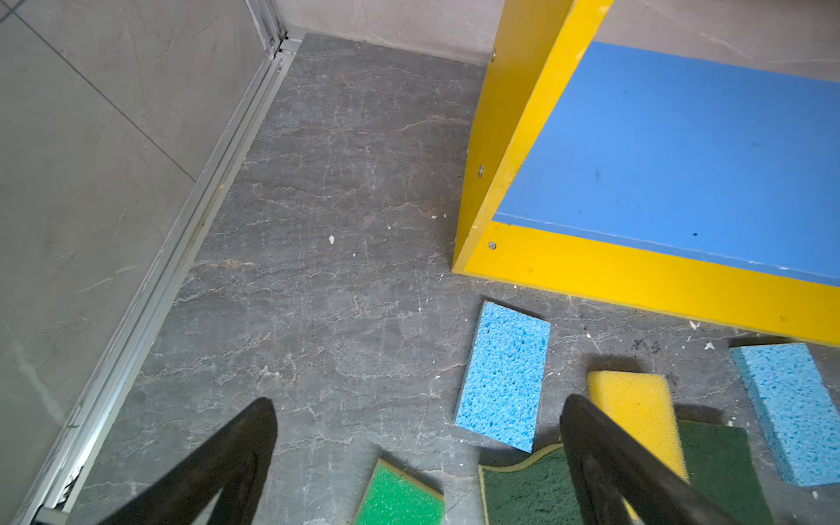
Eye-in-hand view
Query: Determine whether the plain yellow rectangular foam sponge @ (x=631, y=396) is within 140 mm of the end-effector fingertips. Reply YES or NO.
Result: NO
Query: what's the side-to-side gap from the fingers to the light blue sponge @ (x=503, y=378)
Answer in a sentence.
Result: Measured sideways from the fingers, the position of the light blue sponge @ (x=503, y=378) is 89 mm right.
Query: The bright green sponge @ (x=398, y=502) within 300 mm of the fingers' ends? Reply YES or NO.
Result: YES
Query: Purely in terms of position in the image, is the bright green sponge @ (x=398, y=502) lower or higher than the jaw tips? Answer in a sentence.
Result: In the image, the bright green sponge @ (x=398, y=502) appears lower than the jaw tips.
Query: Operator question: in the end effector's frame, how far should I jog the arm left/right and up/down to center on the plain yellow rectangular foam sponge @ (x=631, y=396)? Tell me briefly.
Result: Shift 211 mm right and 163 mm down.
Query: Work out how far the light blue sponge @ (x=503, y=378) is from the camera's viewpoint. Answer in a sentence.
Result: In camera coordinates, the light blue sponge @ (x=503, y=378) has a depth of 302 mm.
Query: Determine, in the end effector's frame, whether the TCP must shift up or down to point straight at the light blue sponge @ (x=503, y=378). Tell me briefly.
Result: You'd move down.
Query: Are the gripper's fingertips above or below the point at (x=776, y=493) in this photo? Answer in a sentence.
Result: The gripper's fingertips appear above the point at (x=776, y=493) in the photo.
